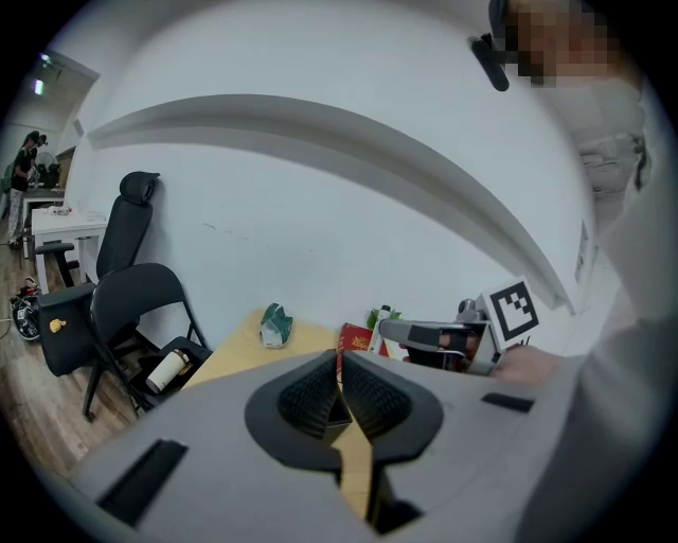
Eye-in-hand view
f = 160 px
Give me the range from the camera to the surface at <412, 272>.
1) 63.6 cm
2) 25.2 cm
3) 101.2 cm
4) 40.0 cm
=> 1)
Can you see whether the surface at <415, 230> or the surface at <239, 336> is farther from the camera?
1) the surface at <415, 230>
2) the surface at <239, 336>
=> 1)
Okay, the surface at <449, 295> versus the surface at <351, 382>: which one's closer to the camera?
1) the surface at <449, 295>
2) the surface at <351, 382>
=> 2)
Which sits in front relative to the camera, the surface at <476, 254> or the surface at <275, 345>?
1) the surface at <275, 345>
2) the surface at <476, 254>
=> 1)
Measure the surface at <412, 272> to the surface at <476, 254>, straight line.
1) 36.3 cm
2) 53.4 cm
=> 1)
